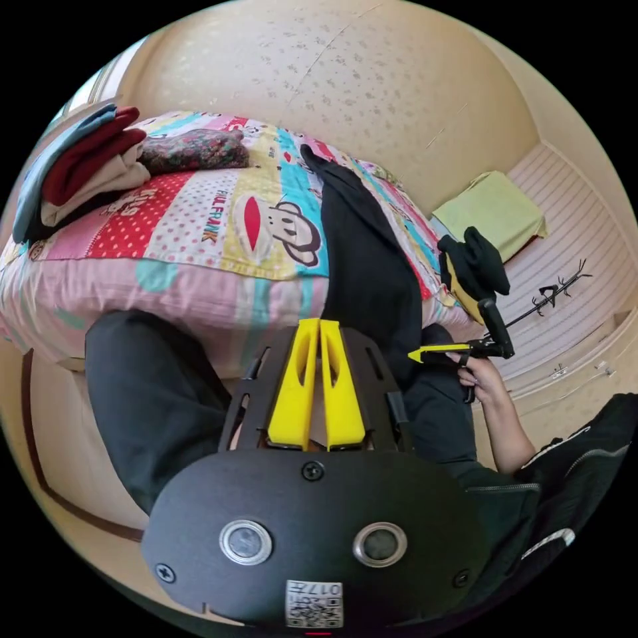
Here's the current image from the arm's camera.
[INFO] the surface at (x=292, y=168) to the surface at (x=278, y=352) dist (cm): 76
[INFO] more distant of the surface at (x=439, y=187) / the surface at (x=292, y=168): surface at (x=439, y=187)
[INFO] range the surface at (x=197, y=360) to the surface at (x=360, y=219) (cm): 54
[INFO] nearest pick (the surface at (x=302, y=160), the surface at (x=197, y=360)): surface at (x=197, y=360)
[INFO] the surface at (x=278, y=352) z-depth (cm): 10
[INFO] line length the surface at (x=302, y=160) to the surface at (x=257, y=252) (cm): 72
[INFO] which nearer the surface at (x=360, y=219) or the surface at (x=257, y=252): surface at (x=257, y=252)
